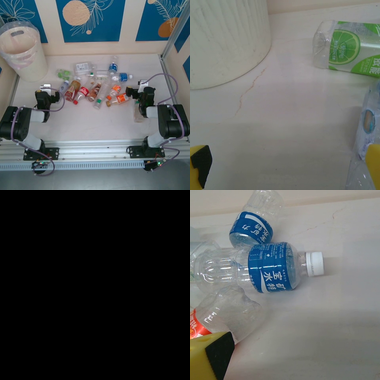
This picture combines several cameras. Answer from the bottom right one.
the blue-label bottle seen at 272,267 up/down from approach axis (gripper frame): up: 11 mm
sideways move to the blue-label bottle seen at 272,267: left: 42 mm
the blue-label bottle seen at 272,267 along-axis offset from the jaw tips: 98 mm
